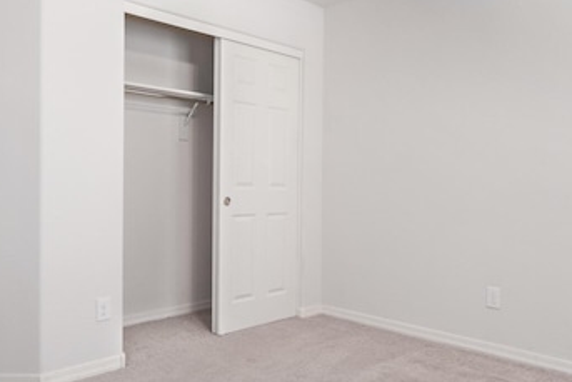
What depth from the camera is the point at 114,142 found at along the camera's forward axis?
121 inches

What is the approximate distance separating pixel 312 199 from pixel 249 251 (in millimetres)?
751

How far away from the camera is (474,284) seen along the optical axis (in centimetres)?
349

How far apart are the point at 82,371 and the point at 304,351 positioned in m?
1.33

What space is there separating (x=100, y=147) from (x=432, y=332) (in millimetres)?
2471

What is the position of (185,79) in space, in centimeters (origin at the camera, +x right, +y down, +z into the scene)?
(-80, -88, 422)

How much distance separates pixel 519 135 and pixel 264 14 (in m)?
1.96

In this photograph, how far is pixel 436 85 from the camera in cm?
368

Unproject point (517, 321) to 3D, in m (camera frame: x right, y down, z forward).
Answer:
(1.40, 0.79, 3.30)

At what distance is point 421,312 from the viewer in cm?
376

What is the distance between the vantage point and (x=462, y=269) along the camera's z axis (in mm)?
3547

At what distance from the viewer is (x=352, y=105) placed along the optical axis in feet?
13.7

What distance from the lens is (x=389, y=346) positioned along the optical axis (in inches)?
140

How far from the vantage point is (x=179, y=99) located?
418cm

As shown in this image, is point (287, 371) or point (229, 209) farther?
point (229, 209)

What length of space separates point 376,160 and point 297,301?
4.17ft

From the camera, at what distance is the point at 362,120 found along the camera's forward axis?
4.10m

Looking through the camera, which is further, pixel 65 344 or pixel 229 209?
pixel 229 209

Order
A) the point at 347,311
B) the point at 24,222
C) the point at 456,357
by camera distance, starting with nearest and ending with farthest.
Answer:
the point at 24,222, the point at 456,357, the point at 347,311

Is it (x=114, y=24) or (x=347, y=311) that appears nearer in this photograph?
(x=114, y=24)

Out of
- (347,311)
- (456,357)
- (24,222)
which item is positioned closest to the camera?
(24,222)

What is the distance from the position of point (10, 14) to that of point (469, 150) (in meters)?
2.81

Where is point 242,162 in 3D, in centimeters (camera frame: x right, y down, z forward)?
(-32, -20, 385)
